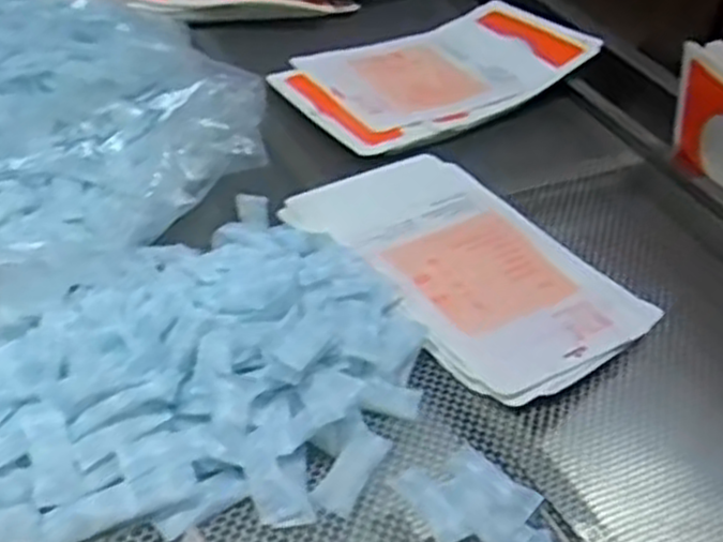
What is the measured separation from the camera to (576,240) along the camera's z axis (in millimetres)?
1099

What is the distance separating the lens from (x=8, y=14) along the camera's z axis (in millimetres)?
912

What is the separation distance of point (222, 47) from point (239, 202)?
15.96 inches

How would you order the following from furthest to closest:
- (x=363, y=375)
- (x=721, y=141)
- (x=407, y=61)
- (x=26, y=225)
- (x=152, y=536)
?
(x=407, y=61) > (x=721, y=141) > (x=26, y=225) > (x=363, y=375) > (x=152, y=536)

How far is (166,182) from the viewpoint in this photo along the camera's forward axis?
2.430 feet

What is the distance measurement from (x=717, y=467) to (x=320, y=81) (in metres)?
0.625

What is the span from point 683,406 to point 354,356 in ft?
1.071

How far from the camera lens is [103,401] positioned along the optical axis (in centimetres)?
60.6

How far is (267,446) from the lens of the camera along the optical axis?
60.3 cm

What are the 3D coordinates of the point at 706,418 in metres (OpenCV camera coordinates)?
(0.319, 0.136, 0.784)

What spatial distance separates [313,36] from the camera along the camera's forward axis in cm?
121.3

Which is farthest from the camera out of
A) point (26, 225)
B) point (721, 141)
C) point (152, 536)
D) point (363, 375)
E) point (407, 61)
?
point (407, 61)

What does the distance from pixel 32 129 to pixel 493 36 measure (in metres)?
0.627

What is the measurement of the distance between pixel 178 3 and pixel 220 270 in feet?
1.866

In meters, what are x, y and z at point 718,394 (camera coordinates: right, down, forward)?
(0.332, 0.115, 0.790)

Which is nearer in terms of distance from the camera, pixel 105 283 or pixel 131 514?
pixel 131 514

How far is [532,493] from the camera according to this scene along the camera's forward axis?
61.4 centimetres

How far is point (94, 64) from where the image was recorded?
34.68 inches

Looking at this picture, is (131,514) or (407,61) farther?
(407,61)

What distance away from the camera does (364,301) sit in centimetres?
72.1

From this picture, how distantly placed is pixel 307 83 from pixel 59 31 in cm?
29.1

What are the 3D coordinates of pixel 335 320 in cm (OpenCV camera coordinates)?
(-2.1, 4.0, 68.2)
